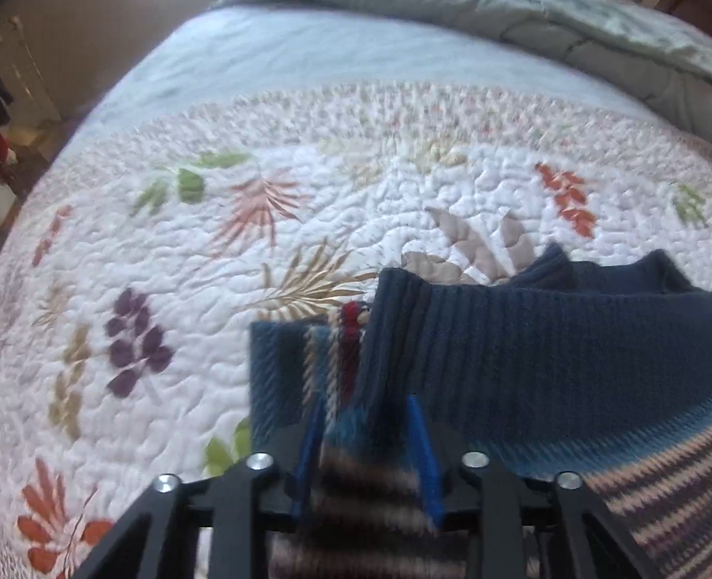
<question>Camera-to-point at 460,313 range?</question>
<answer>Roughly 15.5 cm.</answer>
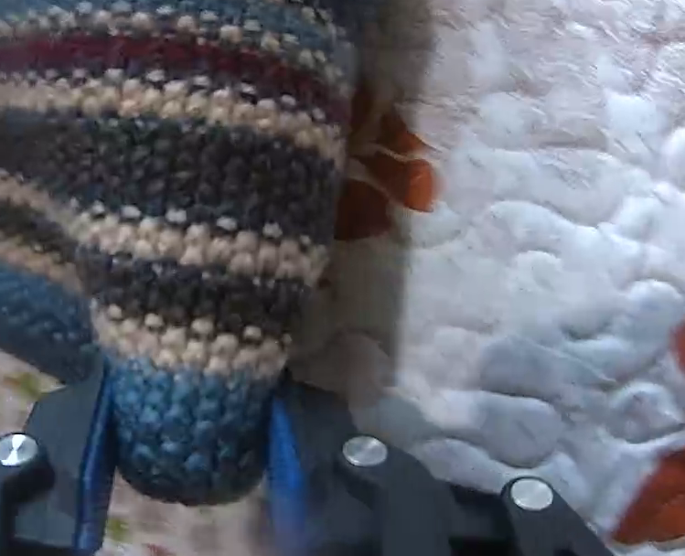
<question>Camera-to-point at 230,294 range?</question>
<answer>Roughly 9.7 cm.</answer>
